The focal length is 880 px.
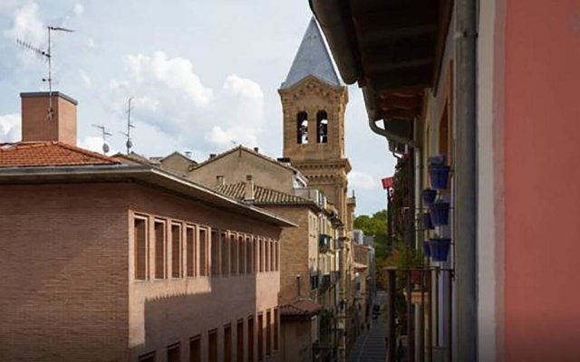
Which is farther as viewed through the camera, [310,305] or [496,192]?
[310,305]

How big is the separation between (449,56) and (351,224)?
2871 inches

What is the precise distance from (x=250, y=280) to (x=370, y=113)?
21.5 metres

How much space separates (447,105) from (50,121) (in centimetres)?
1994

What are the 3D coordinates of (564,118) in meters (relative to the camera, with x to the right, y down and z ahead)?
(0.83, -0.19, 2.68)

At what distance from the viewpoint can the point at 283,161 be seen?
5834 centimetres

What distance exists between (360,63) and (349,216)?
6789cm

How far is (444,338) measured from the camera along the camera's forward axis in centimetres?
593

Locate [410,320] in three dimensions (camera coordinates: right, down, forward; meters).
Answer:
(0.84, 0.98, 6.19)

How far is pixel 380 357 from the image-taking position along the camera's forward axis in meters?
59.2

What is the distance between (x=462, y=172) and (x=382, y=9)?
9.53 ft

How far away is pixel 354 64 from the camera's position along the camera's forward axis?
7.43 meters

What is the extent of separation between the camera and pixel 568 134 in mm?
2676

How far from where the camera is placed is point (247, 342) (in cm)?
3022

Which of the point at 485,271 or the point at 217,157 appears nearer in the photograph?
the point at 485,271

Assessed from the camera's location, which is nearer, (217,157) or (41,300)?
(41,300)

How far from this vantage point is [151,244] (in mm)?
18969

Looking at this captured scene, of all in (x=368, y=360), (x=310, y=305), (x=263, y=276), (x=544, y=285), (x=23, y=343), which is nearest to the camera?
(x=544, y=285)

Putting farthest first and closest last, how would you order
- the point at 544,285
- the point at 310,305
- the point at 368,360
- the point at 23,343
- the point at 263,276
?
the point at 368,360, the point at 310,305, the point at 263,276, the point at 23,343, the point at 544,285

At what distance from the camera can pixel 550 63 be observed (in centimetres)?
271

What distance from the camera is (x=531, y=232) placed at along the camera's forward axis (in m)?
2.71

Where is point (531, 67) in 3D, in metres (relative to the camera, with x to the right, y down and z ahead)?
(0.75, -0.35, 2.74)

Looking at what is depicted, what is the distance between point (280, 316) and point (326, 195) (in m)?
23.5
